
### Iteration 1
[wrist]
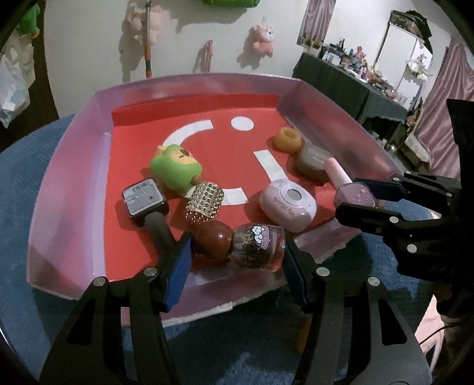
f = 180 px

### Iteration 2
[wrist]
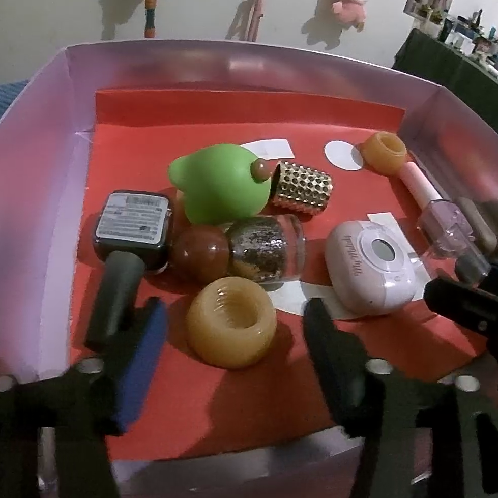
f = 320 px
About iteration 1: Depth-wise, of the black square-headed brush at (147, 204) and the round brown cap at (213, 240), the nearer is the round brown cap.
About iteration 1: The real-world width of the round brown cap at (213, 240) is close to 0.9 inches.
